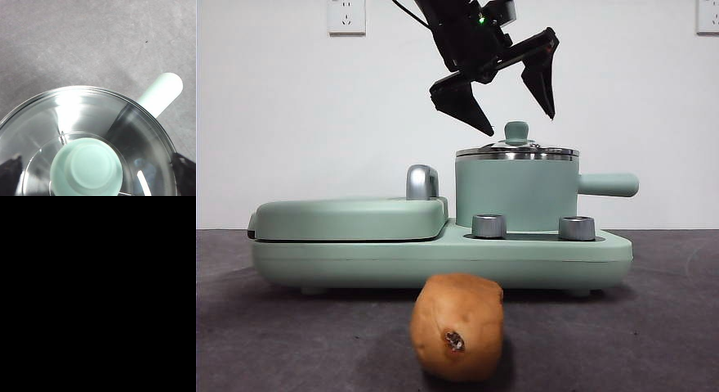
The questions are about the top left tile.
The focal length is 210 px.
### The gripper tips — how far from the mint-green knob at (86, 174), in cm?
1.1 cm.

